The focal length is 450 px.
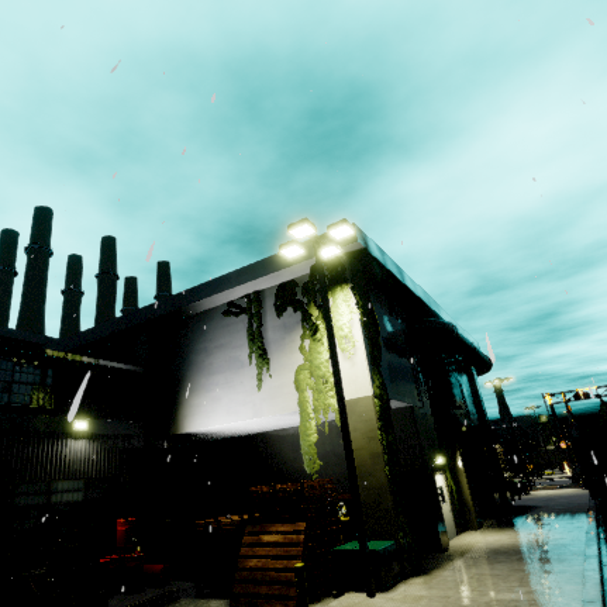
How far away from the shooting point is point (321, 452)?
19416mm

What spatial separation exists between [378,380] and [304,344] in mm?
3058

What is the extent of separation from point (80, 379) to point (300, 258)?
9.21 m

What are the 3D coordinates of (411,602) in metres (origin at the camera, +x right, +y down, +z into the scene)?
(2.34, 6.66, 10.44)

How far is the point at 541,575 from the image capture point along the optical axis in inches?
474

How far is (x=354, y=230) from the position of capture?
46.9ft

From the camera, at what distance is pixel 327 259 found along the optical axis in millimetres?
16298

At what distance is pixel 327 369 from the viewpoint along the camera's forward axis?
1562cm

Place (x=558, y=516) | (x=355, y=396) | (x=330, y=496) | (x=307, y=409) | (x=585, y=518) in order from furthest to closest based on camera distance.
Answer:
(x=558, y=516) > (x=585, y=518) > (x=307, y=409) > (x=355, y=396) > (x=330, y=496)

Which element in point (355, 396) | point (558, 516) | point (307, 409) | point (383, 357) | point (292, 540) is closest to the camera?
point (292, 540)

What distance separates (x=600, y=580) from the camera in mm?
11095

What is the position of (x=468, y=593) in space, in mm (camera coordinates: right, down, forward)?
(3674, 6626, 10823)

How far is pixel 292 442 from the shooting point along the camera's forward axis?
2021 centimetres

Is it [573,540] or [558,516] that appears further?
[558,516]

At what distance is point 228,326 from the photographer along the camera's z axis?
60.8 ft

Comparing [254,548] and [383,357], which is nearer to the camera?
[254,548]

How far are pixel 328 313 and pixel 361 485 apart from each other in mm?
5204

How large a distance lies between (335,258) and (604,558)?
12047 millimetres

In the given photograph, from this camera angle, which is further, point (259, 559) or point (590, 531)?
point (590, 531)

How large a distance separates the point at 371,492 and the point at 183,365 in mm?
9561

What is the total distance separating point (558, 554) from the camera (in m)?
14.5

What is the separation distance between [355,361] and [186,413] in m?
7.94

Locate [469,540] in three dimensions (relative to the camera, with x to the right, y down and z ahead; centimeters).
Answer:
(631, 920, 1839)
